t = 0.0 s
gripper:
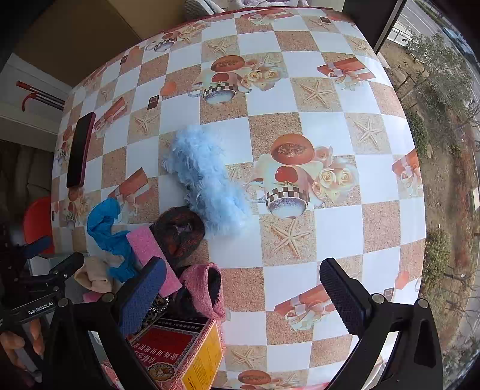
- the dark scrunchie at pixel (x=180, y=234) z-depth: 17.4 centimetres
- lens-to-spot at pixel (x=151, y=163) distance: 23.6 centimetres
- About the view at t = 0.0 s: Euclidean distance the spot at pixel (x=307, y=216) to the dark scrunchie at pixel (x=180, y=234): 14.0 centimetres
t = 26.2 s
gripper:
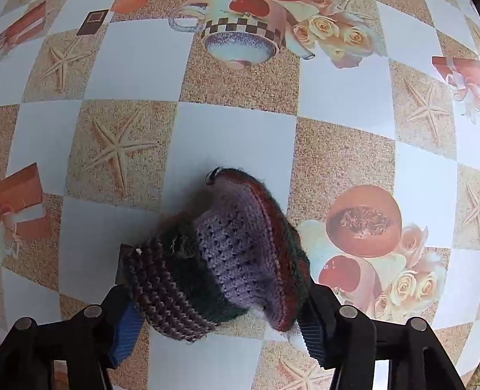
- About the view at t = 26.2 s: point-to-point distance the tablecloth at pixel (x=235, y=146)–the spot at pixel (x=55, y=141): 11.4 centimetres
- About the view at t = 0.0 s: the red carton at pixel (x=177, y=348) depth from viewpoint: 13.1 centimetres
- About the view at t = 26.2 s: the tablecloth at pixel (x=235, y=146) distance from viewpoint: 12.9 centimetres
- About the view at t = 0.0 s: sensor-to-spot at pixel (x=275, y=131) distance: 21.3 centimetres
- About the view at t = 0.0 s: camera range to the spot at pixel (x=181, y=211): 19.5 centimetres
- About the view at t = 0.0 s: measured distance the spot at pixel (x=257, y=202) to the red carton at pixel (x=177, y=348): 18.2 centimetres
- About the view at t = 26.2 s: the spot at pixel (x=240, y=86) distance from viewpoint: 13.0 centimetres
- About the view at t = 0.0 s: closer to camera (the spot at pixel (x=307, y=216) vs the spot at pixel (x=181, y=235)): The spot at pixel (x=181, y=235)
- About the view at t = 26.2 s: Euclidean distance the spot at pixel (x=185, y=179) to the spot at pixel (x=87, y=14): 15.7 centimetres
